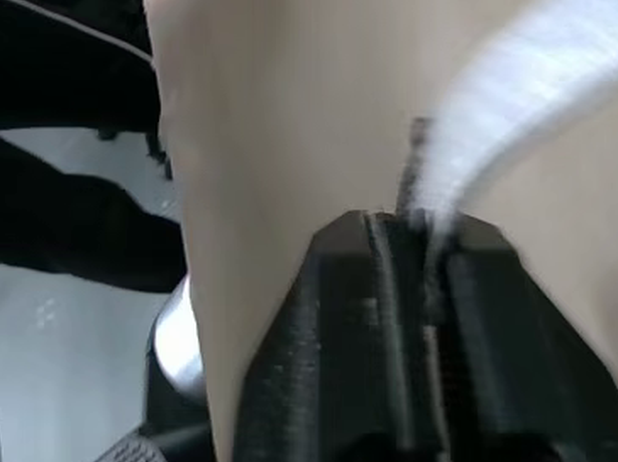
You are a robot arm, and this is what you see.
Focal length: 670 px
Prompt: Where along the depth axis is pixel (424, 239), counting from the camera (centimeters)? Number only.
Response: 7.8

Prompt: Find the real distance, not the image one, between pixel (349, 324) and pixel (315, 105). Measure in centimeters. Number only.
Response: 12.9

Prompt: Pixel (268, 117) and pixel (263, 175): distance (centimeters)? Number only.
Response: 1.9

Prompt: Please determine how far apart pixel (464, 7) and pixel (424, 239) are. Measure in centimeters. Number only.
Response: 10.5

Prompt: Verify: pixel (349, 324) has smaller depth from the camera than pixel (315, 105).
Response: yes

